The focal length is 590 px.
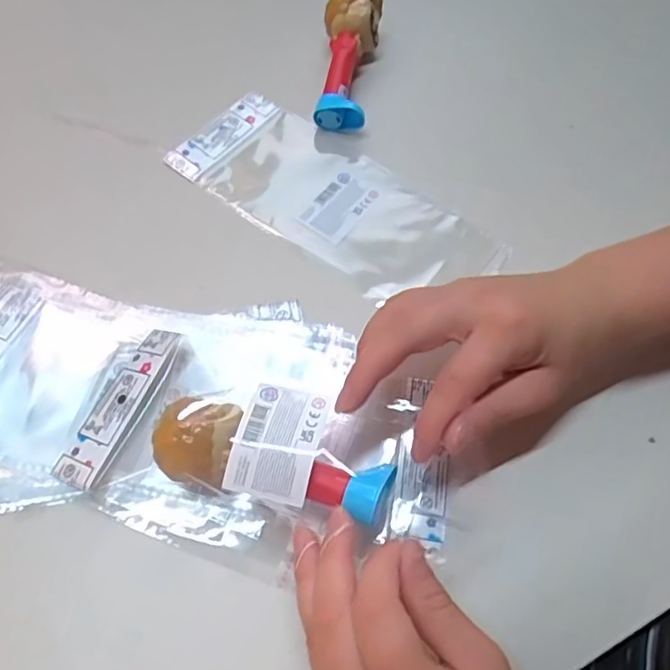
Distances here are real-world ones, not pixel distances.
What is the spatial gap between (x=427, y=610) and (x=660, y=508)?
169 mm

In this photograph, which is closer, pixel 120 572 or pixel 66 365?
pixel 120 572

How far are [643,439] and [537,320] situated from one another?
0.13 m

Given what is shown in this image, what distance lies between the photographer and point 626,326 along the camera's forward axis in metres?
0.31

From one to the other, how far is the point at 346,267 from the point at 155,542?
202mm

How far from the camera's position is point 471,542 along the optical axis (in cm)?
31.6

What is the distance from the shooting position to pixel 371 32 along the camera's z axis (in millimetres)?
470

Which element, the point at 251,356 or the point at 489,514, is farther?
the point at 251,356

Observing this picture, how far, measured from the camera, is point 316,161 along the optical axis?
45.9 cm

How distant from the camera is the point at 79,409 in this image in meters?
0.34

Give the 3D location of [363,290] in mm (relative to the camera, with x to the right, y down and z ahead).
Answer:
(19, -29, 390)

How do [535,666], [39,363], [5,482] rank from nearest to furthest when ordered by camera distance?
1. [535,666]
2. [5,482]
3. [39,363]

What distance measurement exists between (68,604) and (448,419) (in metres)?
0.21

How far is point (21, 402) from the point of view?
1.126 ft

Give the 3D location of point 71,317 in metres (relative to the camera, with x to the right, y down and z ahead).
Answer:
(-0.161, -0.011, 0.370)

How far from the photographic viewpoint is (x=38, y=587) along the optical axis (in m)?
0.30

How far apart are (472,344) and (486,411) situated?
0.115 ft

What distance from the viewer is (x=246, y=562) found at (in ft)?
1.02

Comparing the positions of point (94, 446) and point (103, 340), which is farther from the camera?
point (103, 340)

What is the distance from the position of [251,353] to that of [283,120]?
205 millimetres

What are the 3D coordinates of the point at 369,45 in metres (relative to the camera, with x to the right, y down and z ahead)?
(0.028, -0.234, 0.482)

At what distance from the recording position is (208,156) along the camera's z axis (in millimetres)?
437

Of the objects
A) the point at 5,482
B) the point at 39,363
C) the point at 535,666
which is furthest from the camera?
the point at 39,363
